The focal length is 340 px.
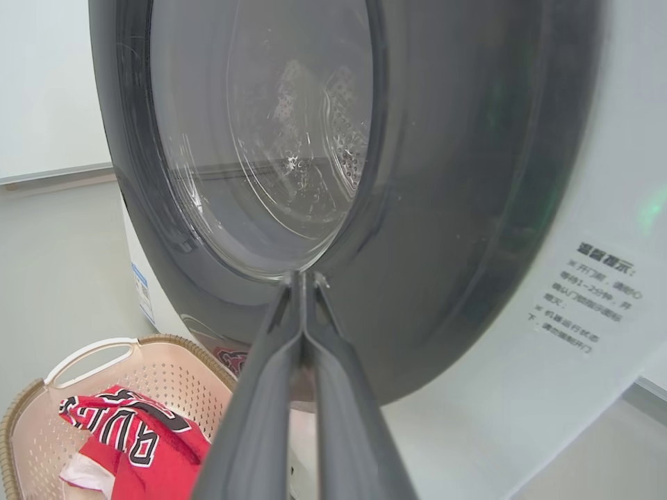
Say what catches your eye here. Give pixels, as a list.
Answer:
- washing machine door (435, 207)

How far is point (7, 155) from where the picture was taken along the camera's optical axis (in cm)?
83.9

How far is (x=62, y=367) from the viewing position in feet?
1.228

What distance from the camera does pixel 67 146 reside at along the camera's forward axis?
960 millimetres

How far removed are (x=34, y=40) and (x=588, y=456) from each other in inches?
59.14

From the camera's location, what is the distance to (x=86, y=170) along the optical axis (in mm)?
1026

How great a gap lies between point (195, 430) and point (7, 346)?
386mm

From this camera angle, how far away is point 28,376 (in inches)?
17.69

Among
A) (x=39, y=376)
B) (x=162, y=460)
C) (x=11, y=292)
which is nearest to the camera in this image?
(x=162, y=460)

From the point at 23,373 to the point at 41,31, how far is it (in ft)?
2.836

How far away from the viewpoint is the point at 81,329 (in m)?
0.545

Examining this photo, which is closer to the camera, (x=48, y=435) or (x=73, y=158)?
(x=48, y=435)

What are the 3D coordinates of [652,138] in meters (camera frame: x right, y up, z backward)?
(0.095, 0.033, -0.111)

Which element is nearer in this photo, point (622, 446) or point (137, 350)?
point (137, 350)

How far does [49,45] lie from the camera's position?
0.793m

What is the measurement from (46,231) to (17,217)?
0.107m

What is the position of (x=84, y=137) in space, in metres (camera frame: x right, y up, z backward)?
(-0.794, 0.363, -0.989)

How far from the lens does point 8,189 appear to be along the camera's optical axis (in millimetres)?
830
